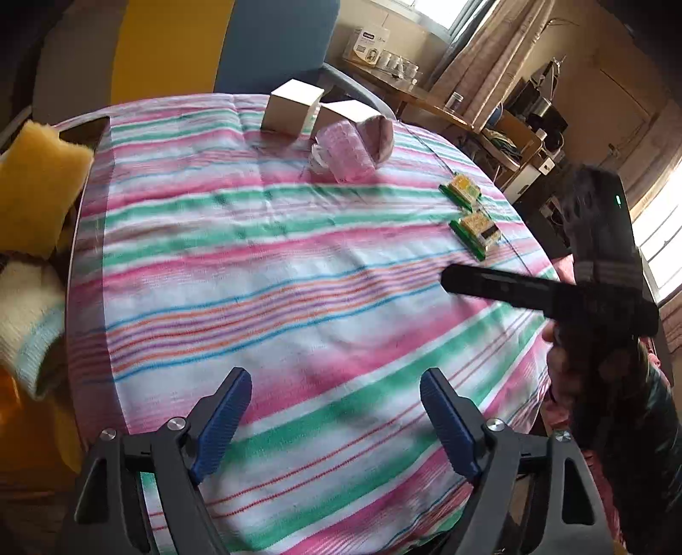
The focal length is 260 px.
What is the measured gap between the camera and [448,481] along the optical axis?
130 mm

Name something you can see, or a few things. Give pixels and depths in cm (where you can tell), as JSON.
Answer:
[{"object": "packets", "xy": [478, 229], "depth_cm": 28.5}, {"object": "knitted cloth", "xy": [26, 316]}, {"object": "sponge", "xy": [39, 188]}]

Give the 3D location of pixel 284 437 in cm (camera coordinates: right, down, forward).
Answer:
(-2.6, 7.0, 11.7)

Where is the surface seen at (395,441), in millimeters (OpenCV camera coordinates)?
(34, 82, 132)

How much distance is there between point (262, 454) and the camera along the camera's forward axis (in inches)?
4.27

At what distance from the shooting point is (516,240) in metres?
0.37

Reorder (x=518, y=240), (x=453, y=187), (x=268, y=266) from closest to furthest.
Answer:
(x=268, y=266) < (x=453, y=187) < (x=518, y=240)

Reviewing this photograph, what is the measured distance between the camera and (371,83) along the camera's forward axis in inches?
28.82

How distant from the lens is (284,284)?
16.5 centimetres

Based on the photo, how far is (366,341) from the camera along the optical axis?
0.535 ft

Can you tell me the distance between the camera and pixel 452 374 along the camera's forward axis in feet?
0.57

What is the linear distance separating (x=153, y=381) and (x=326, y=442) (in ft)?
0.31

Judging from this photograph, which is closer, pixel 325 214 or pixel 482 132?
pixel 325 214

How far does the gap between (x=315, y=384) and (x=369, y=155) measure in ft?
0.75

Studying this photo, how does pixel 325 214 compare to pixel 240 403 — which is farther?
pixel 325 214

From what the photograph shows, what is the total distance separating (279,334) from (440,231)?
0.724ft

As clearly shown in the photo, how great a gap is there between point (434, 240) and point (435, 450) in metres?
0.20

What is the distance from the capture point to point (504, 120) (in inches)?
53.25
